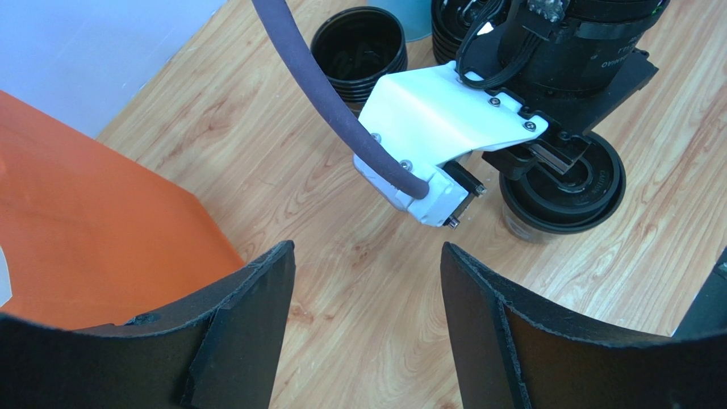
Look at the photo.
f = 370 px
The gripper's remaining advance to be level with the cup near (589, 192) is 9.8 centimetres.
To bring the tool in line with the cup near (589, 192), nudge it right.
